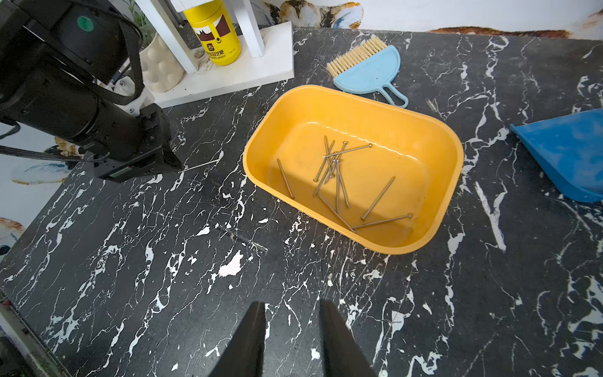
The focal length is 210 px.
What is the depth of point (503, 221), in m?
0.250
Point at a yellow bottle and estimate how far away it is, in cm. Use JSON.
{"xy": [208, 17], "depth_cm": 38.2}
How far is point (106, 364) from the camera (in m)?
0.293
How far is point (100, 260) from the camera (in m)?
0.362
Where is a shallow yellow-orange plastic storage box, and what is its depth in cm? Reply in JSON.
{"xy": [415, 152], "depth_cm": 28.9}
